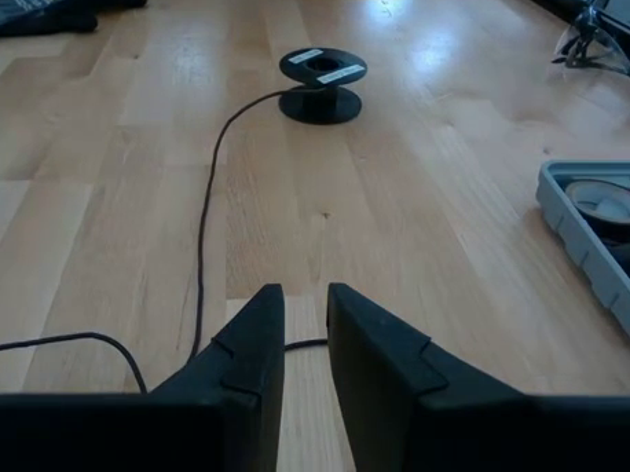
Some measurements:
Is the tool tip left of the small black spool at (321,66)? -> yes
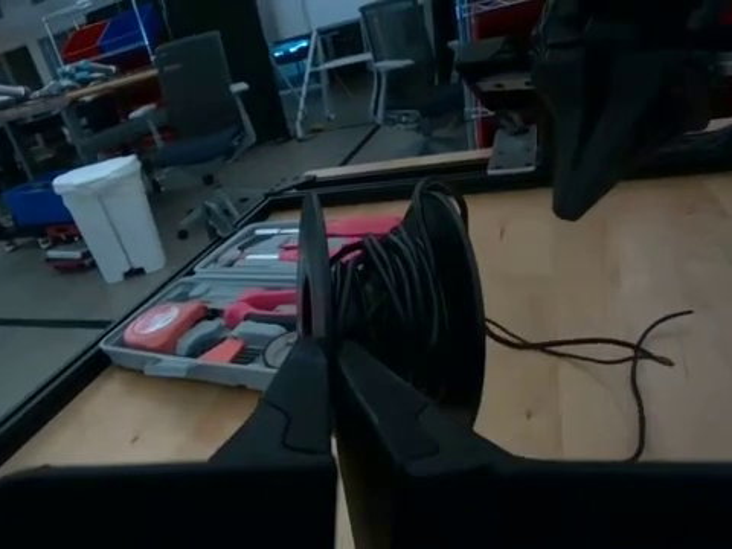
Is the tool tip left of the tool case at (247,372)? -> no
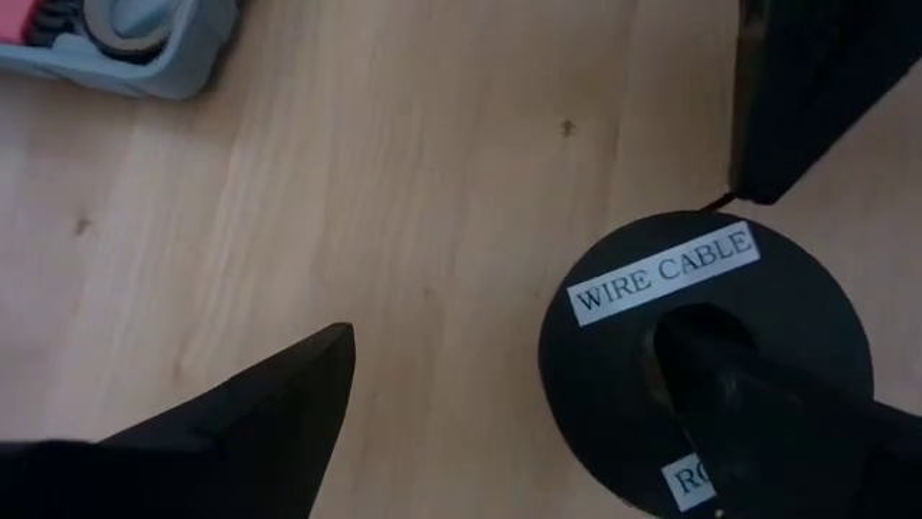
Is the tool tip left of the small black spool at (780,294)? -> yes
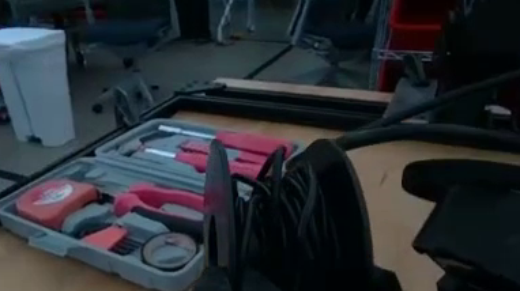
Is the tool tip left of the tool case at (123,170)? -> no
